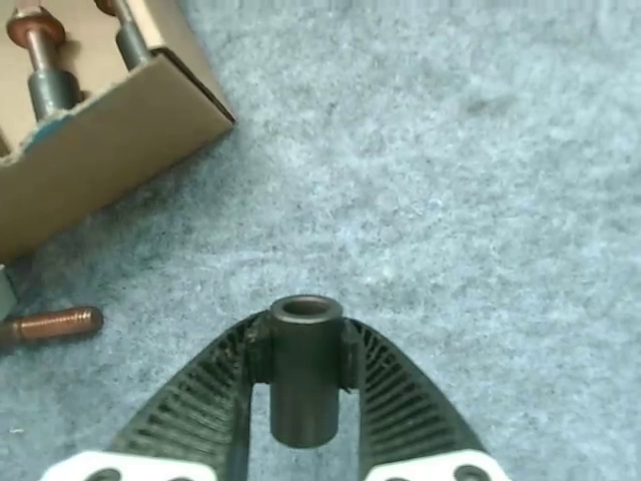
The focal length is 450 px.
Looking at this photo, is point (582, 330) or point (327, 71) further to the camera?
point (327, 71)

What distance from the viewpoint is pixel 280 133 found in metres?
0.168

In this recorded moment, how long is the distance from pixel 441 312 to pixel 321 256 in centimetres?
4.4

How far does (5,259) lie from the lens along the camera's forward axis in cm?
17.5

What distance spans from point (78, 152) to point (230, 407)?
99 millimetres

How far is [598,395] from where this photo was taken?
133 mm

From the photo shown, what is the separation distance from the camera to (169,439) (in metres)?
0.080

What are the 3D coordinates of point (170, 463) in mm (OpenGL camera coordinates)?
(-27, -37, -75)

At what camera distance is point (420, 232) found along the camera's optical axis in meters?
0.151

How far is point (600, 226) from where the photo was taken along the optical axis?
140 millimetres

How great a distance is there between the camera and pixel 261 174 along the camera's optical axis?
167 millimetres

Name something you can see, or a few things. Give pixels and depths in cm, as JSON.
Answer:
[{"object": "sleeve", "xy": [302, 392], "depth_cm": 11.1}]

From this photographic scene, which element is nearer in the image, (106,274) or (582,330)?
(582,330)

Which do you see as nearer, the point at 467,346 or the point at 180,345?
the point at 467,346

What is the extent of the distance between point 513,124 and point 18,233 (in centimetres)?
17.8

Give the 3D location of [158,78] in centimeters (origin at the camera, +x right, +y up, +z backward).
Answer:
(-5.0, 4.7, -13.1)

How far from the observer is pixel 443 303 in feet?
0.479

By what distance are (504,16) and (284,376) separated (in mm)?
139
